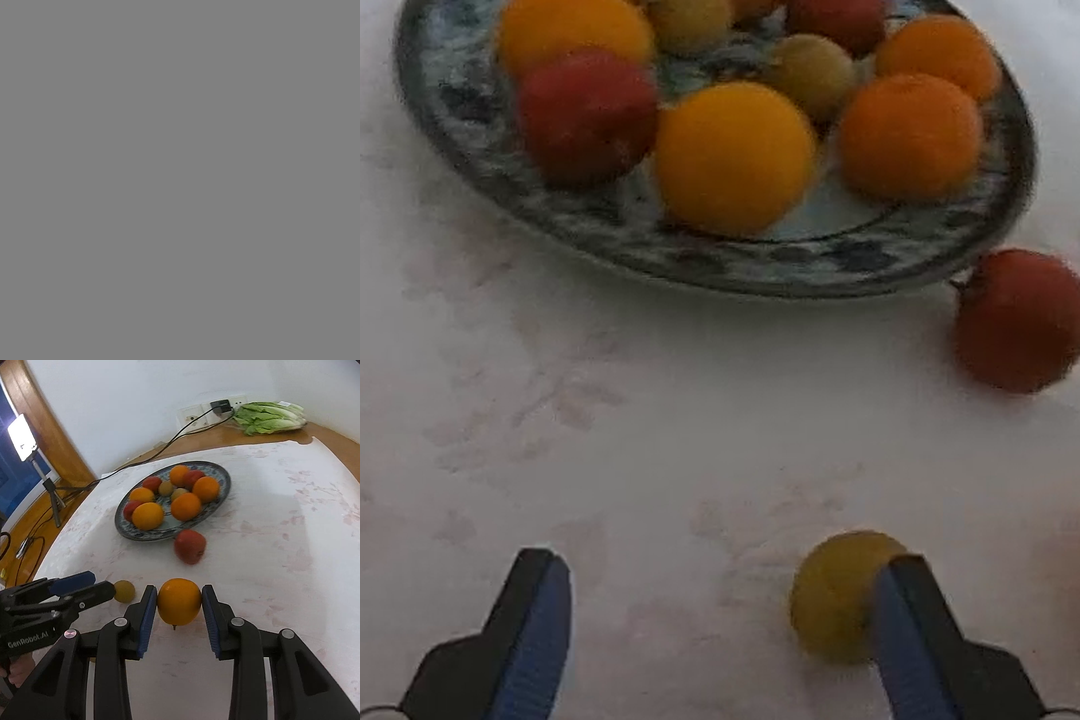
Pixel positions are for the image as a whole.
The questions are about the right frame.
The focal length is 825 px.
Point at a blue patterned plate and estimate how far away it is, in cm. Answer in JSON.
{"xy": [456, 114], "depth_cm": 18.2}
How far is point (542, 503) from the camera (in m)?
0.148
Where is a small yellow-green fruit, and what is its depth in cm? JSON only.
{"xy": [841, 594], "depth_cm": 13.2}
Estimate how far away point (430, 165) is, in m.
0.187
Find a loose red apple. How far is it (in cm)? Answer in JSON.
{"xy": [1023, 318], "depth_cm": 17.0}
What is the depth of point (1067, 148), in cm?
24.9
